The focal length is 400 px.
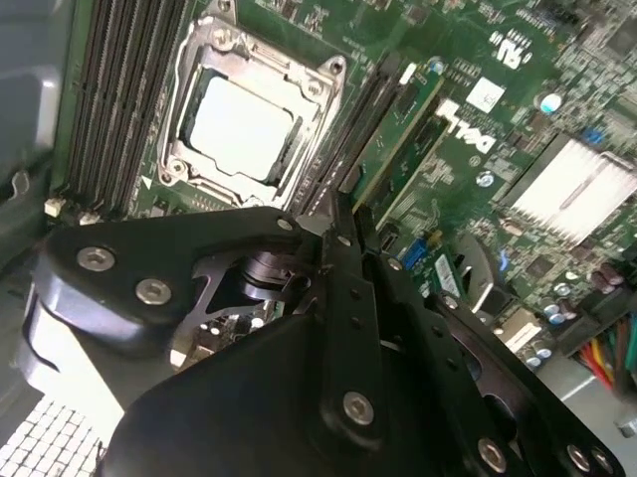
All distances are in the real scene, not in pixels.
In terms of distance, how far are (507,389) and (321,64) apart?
15.1 centimetres

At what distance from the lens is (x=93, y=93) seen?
0.644 ft

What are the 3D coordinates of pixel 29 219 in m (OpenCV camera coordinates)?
(-0.168, -0.010, 0.228)

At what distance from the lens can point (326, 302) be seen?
9.0 centimetres

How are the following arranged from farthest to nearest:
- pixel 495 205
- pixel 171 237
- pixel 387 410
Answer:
1. pixel 495 205
2. pixel 171 237
3. pixel 387 410

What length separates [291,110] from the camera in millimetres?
189

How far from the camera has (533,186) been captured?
18.7 centimetres

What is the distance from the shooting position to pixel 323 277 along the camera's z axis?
103mm

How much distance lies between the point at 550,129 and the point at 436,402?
0.164 m

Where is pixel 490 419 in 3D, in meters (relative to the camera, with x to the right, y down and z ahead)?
(0.033, 0.035, 0.075)

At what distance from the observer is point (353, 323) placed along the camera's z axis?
87 millimetres

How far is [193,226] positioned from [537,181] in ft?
0.537

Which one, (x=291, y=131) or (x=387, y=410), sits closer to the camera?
(x=387, y=410)

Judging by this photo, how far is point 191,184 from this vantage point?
0.703ft

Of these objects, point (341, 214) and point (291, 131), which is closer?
point (341, 214)

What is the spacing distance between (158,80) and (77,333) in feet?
0.512

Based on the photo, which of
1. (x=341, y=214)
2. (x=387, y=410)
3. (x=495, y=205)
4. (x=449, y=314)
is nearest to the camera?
(x=387, y=410)

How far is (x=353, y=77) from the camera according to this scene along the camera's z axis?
183 millimetres

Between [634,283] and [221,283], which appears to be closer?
[221,283]

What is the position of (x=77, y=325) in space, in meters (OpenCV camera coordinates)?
(-0.043, 0.016, 0.069)

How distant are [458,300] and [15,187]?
0.221 m

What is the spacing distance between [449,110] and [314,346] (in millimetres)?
129

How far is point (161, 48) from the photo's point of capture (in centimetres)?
18.2
